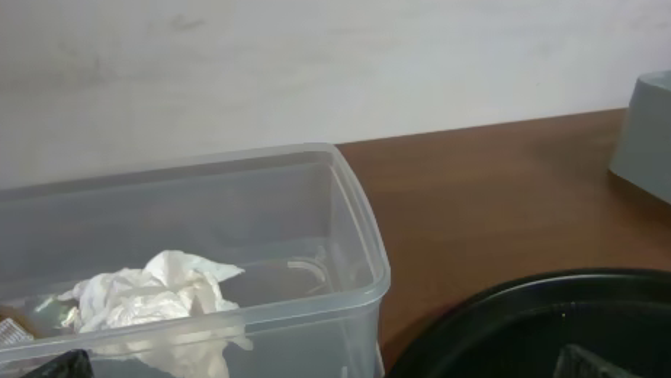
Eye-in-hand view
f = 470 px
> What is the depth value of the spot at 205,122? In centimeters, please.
Around 60.1 cm.
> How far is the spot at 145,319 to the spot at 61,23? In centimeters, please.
~39.6 cm
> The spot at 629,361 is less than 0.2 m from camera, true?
no
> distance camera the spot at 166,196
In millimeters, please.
Roughly 371 mm from the viewpoint.
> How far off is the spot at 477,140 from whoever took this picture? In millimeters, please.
About 632 mm from the camera.
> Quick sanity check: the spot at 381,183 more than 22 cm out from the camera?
yes
